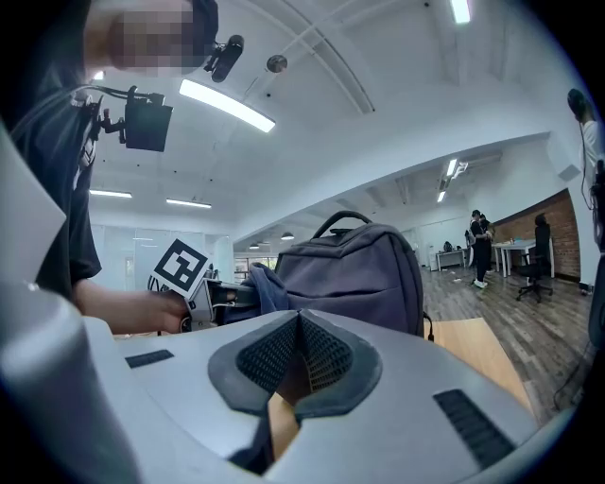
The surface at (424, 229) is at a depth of 455 centimetres.
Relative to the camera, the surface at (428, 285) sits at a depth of 299 centimetres.
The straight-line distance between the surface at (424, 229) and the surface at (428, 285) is 267 centimetres.
